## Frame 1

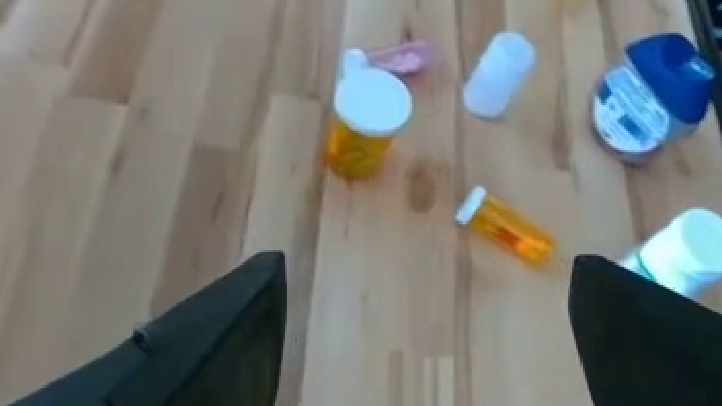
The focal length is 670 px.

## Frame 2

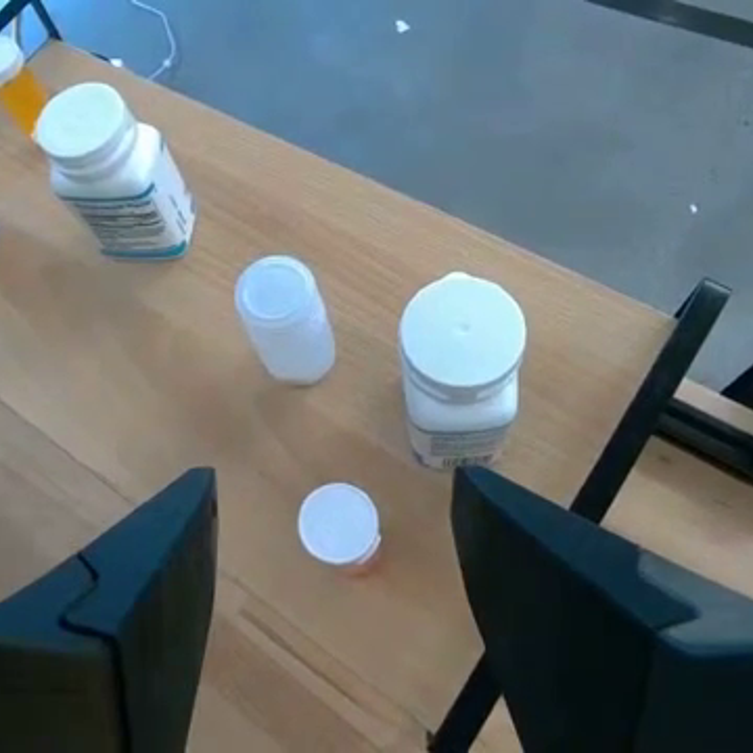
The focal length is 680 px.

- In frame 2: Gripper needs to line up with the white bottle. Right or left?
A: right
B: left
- B
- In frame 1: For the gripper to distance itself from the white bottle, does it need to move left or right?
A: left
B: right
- A
